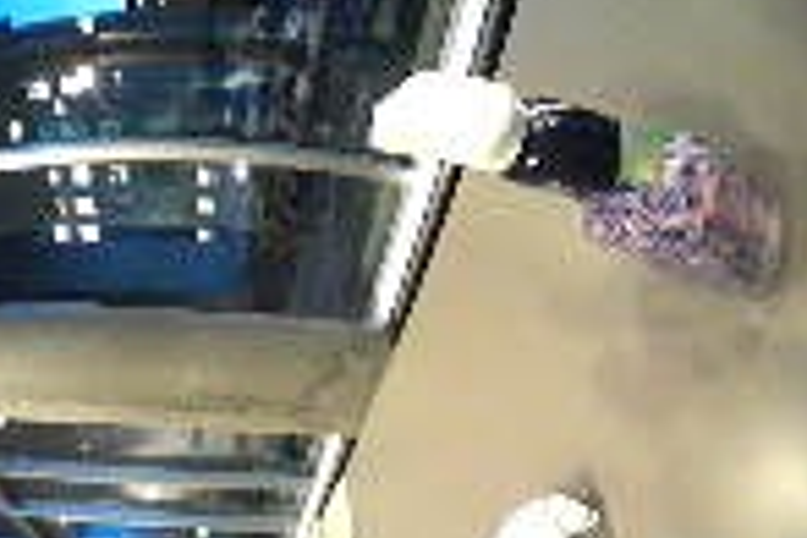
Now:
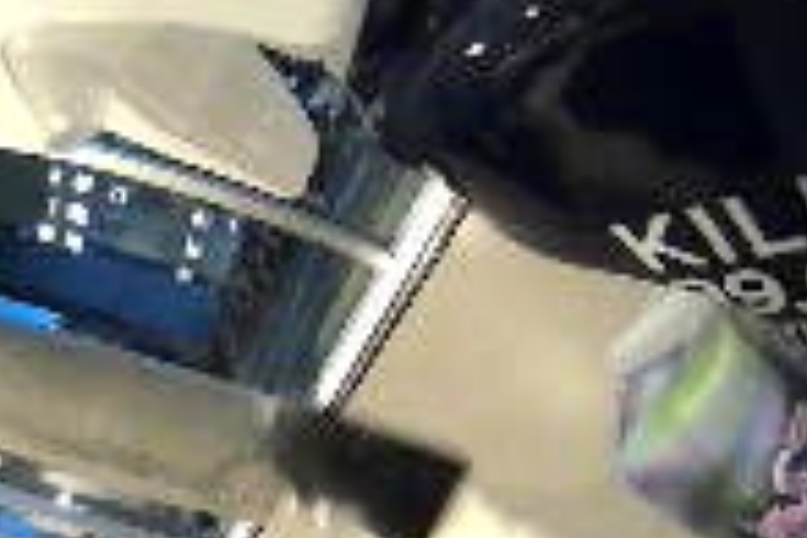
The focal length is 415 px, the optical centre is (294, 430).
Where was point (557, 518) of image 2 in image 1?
[553, 313]
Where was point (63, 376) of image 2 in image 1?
[154, 345]
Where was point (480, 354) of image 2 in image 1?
[499, 239]
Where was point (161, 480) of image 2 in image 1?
[259, 413]
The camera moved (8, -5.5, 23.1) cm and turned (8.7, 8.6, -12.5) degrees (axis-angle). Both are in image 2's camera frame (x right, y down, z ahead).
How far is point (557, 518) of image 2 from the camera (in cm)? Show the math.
Match in image 1: (553, 313)
Lens distortion: too large to triangulate
Depth by eye ≈ 20.5 cm
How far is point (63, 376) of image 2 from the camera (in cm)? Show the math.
Match in image 1: (154, 345)
Lens distortion: too large to triangulate
Depth by eye ≈ 145.8 cm
